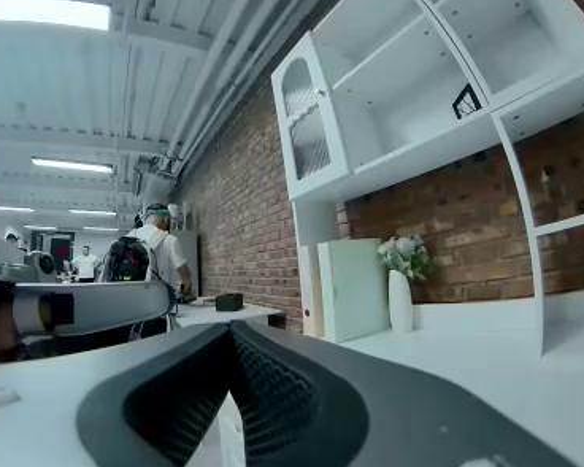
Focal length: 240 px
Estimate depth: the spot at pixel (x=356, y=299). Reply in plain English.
The spot at pixel (x=356, y=299) has a depth from the camera of 80.8 centimetres.
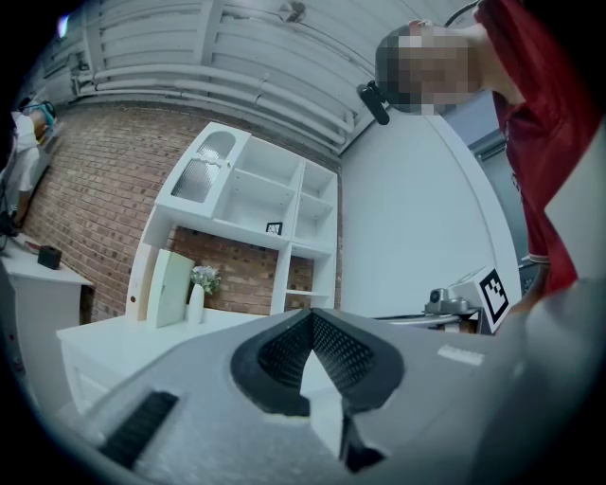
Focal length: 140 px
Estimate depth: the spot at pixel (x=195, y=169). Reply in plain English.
The spot at pixel (x=195, y=169) has a depth from the camera of 59.7 centimetres.
